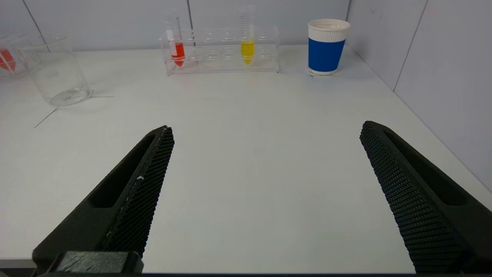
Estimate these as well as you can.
The cup @ (328, 30) is at a depth of 439mm.
The width across the cup @ (328, 30) works out to 63mm.
At its longest, the cup @ (328, 30) measures roughly 109mm.
